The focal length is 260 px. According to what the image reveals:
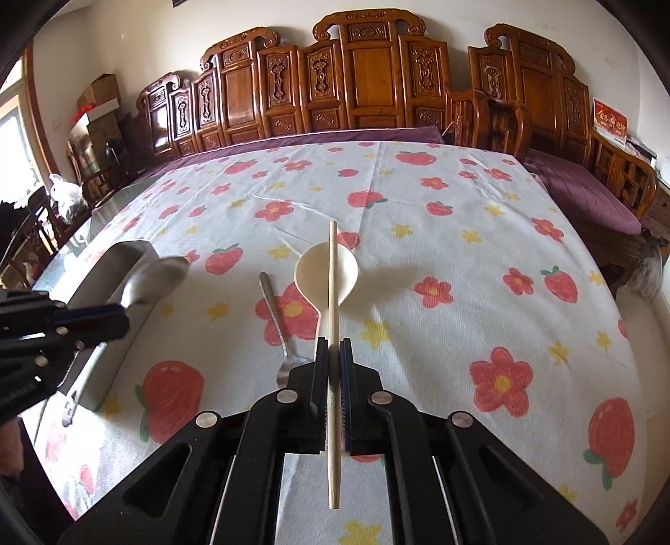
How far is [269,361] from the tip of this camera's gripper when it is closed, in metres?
0.08

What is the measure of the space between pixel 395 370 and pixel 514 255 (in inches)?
7.41

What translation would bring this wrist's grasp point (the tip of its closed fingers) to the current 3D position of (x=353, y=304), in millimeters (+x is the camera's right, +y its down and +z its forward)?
(16, -19, 87)

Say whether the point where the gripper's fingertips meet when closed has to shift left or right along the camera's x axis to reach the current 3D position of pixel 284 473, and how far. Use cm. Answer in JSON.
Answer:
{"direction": "left", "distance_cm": 3.2}

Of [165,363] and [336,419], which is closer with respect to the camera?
[336,419]

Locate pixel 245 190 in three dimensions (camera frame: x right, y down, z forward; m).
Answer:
(-0.155, -0.164, 0.418)

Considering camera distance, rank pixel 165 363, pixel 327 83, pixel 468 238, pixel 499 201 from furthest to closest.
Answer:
pixel 327 83 → pixel 499 201 → pixel 468 238 → pixel 165 363

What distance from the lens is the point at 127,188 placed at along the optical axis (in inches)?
28.73

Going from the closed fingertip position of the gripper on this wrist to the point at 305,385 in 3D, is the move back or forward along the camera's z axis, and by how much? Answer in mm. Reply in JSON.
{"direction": "back", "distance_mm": 42}

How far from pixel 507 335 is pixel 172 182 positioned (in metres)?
0.79

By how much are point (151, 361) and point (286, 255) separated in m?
0.18

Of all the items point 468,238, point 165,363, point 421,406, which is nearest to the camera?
point 421,406

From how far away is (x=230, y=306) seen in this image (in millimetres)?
233

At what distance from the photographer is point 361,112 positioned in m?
0.99

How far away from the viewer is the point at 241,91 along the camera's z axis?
1032 mm

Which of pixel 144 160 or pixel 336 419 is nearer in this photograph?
pixel 336 419

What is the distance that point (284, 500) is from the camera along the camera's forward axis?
0.12m

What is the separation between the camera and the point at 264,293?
0.24 meters

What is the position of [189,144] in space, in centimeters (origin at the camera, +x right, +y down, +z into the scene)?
(-90.1, -87.2, 126.5)

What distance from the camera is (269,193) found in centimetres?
39.1

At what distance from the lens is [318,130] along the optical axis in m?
1.09

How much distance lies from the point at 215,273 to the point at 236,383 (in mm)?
140

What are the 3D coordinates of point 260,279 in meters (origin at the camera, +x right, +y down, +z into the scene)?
(-0.072, -0.003, 0.250)

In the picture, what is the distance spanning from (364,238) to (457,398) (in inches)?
7.32

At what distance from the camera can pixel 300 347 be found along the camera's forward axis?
0.638 ft

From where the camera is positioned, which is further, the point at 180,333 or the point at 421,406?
the point at 180,333

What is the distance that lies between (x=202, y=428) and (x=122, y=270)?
357mm
